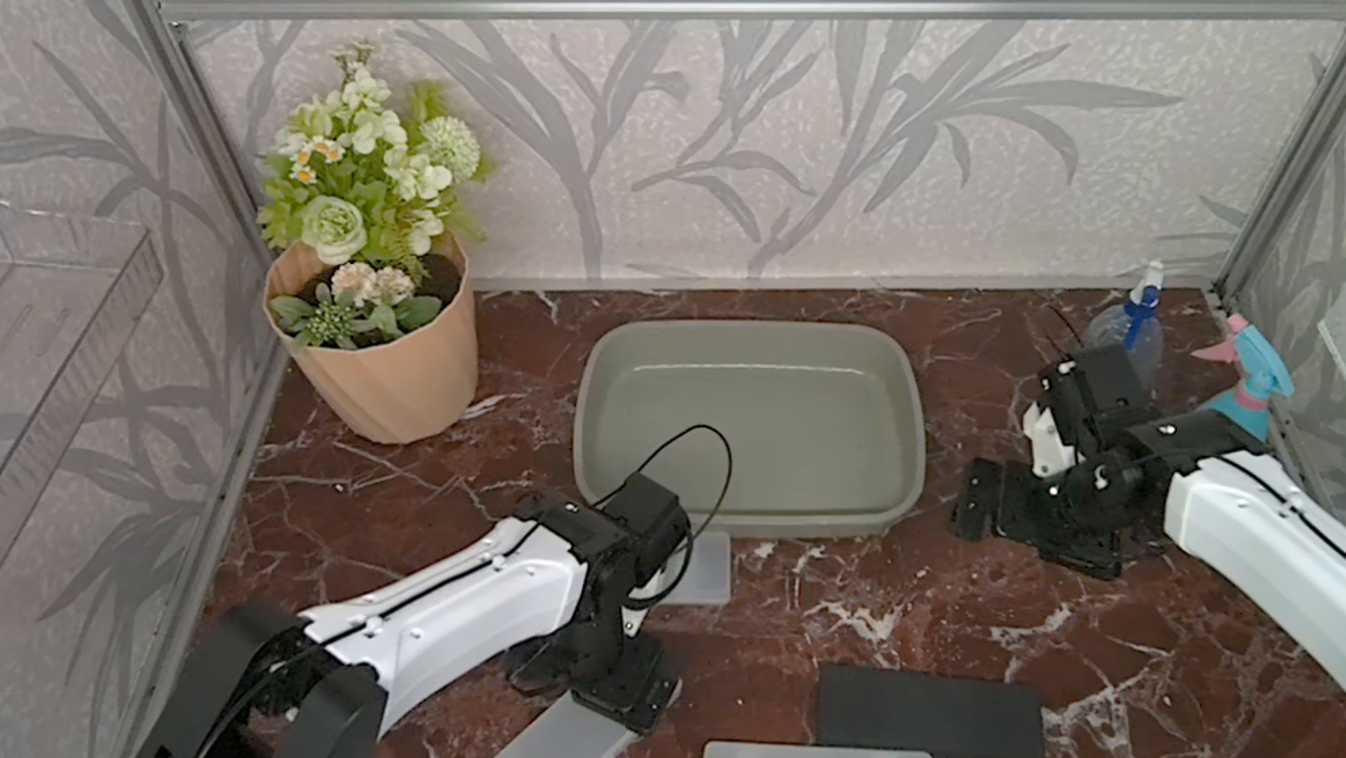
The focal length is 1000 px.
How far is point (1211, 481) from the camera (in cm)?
59.1
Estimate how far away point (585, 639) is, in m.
0.713
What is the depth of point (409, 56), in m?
1.032
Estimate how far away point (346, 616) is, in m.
0.503
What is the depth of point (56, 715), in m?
0.854
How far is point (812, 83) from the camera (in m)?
1.066
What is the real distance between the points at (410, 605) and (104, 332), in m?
0.368
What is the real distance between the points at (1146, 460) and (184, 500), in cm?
95.1
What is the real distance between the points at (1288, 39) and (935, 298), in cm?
45.1
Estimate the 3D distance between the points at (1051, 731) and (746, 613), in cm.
29.2
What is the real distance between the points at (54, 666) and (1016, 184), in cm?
108.5
